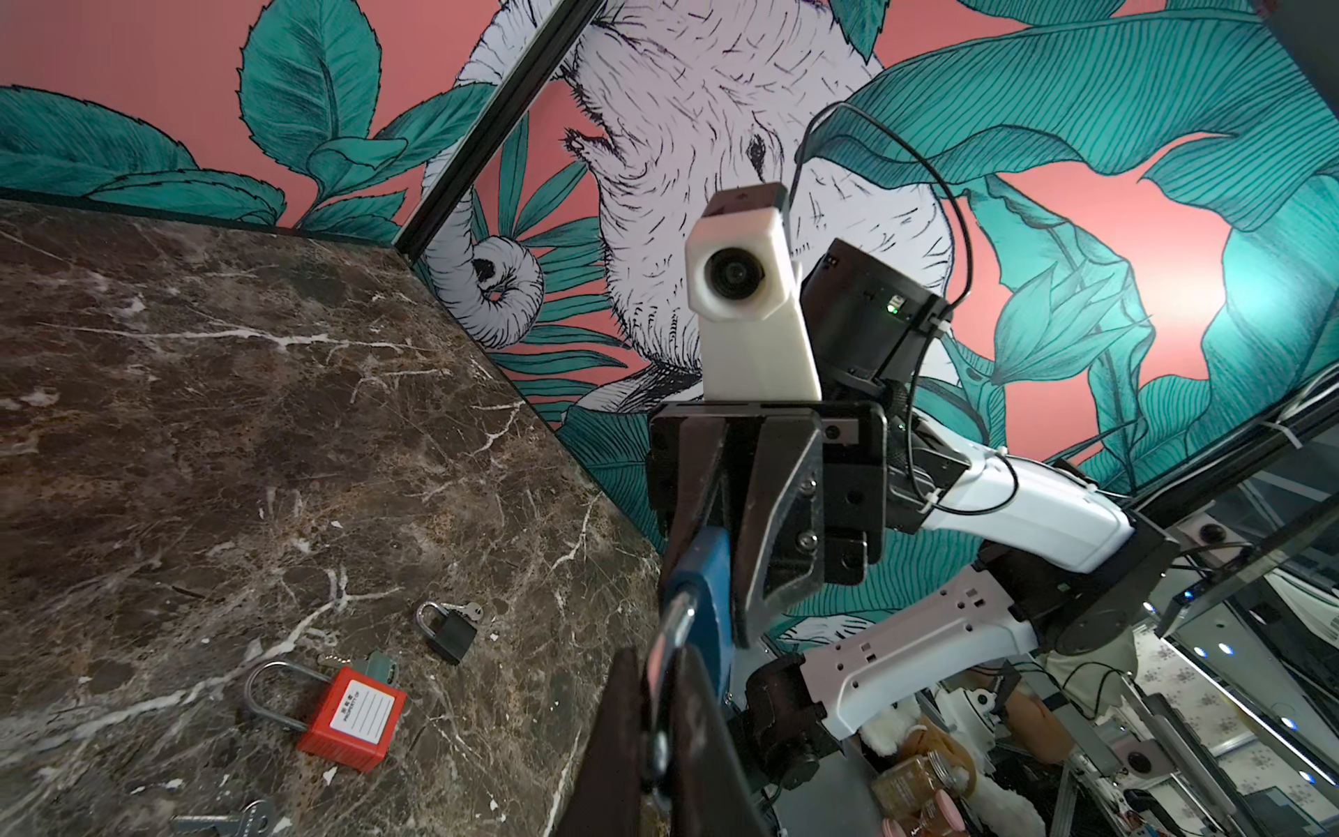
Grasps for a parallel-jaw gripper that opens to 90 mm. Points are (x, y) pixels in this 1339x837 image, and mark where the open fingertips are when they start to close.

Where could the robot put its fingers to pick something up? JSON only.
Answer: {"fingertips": [[287, 769], [342, 663]]}

